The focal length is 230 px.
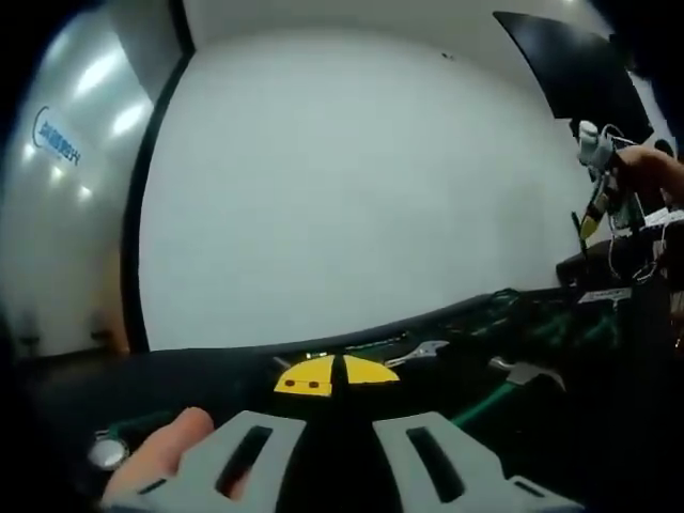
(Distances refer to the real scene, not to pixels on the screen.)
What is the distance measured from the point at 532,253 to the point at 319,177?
3.526 feet

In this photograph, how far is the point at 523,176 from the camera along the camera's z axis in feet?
3.049

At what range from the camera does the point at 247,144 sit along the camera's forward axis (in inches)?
26.20

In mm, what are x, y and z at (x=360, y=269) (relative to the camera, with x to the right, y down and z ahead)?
(40, 44, 678)

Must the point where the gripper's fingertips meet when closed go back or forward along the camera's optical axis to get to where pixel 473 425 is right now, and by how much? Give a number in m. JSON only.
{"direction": "back", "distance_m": 0.029}

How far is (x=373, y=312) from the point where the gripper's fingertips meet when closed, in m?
0.561

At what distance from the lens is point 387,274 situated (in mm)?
694

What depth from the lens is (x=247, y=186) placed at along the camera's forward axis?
2.120ft

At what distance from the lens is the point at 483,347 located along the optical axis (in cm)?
22.0

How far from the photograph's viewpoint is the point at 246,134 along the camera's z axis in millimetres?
670

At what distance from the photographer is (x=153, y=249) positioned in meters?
0.547

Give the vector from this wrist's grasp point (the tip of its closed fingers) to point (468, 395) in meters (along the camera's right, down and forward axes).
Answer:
(0.099, 0.061, 0.010)

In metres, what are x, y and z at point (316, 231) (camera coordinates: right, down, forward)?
(-0.090, -0.071, 0.669)

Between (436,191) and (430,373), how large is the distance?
725mm

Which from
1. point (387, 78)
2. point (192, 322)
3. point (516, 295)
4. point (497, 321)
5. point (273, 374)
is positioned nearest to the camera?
point (273, 374)

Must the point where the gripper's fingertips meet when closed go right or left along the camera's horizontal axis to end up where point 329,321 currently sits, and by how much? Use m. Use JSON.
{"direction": "left", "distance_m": 0.048}

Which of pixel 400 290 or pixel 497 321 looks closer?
pixel 497 321

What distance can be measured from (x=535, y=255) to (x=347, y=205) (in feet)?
3.291

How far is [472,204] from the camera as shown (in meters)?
0.809

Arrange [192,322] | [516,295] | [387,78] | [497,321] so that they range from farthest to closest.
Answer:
[387,78]
[192,322]
[516,295]
[497,321]

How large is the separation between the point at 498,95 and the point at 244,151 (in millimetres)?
1679

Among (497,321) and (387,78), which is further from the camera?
(387,78)

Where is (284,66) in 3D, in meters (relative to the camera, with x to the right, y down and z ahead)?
(-0.290, -0.874, 0.749)

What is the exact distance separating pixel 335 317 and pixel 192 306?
440 mm

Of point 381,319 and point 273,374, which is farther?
point 381,319

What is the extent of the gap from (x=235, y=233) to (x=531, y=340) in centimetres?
71.9

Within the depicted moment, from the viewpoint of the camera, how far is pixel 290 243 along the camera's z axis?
0.648 m
